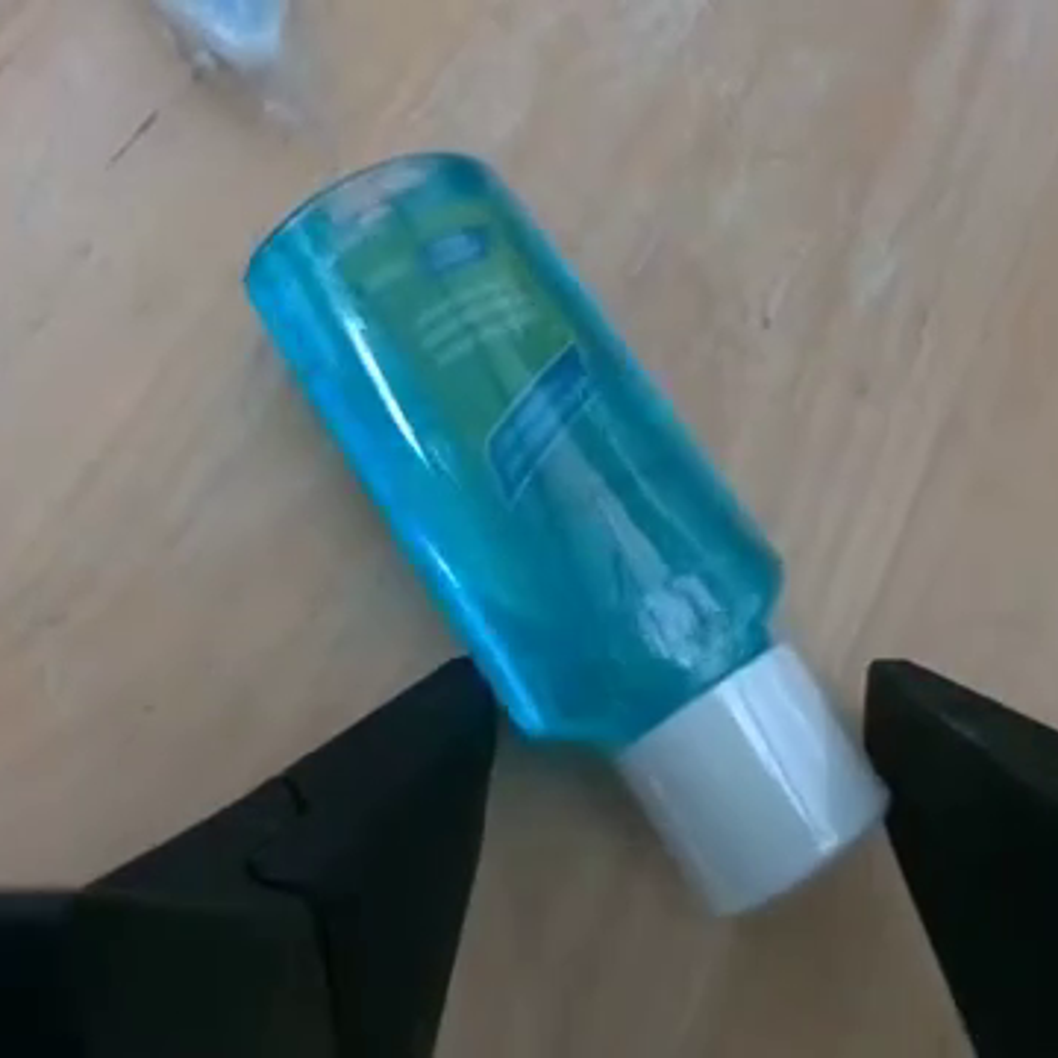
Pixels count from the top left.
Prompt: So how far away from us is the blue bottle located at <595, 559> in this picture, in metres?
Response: About 0.098 metres.

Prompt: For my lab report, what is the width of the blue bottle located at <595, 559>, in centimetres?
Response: About 3.3 centimetres.

